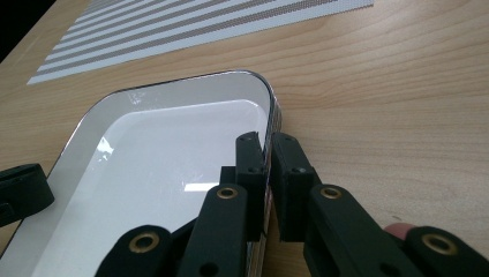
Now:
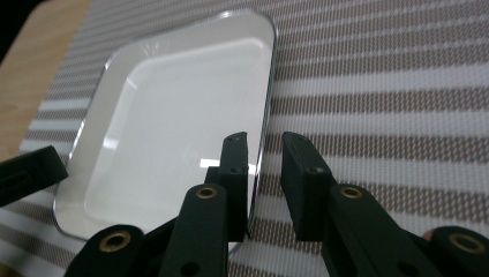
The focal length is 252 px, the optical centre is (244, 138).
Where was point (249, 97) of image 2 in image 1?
out of view
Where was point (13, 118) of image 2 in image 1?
[53, 32]
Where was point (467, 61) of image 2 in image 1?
out of view
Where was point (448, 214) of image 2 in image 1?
out of view
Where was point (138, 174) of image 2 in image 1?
[139, 18]
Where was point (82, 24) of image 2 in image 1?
out of view
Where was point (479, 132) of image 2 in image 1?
out of view
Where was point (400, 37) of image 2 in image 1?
out of view
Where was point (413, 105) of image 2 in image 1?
out of view
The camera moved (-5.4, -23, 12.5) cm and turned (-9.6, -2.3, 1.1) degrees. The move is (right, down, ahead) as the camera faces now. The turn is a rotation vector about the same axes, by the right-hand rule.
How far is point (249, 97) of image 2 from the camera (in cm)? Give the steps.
Match in image 1: out of view, so can't triangulate
Depth ~ 15.5 cm
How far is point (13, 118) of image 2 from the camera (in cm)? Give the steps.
Match in image 1: (53, 32)
Lens distortion: small
With the camera's turn undone = (53, 32) rotated by (9.6, 2.3, -1.1) degrees = (50, -14)
Shift in y = -14 - 118 = -132 px
Pixels from centre = -14 - 138 = -152 px
Depth = (focal length * move down - pixels from centre * move ahead) / shift = (252 * (-23) - (-152) * 12.5) / (-132) = (-5796 - (-1900)) / (-132) = -3896 / (-132) = 29.5 cm
